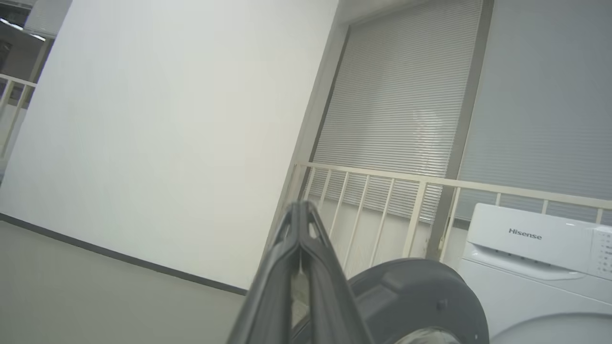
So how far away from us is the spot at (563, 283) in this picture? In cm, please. About 35.5 cm.
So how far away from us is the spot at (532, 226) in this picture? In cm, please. About 40.1 cm.
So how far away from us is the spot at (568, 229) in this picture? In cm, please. About 37.2 cm.
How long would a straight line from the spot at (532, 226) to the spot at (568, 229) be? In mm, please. About 49 mm.
